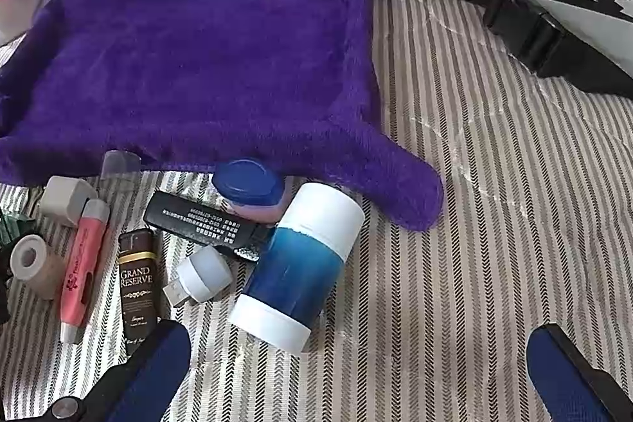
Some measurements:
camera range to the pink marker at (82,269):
18.3 centimeters
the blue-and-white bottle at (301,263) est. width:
3.5 centimeters
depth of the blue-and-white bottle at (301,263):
16.7 centimeters
